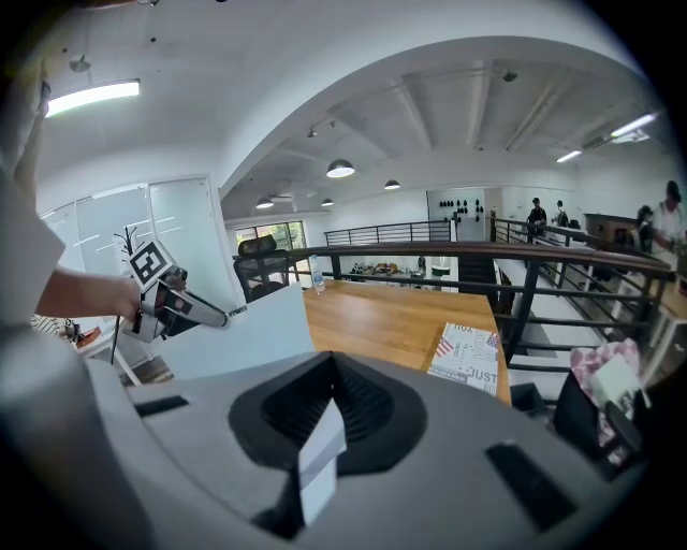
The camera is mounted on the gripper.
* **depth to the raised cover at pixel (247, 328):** 0.9 feet
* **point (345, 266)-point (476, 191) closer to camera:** point (476, 191)
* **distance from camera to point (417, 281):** 3.1 feet
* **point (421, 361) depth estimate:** 1.3 feet
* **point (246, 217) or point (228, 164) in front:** point (228, 164)
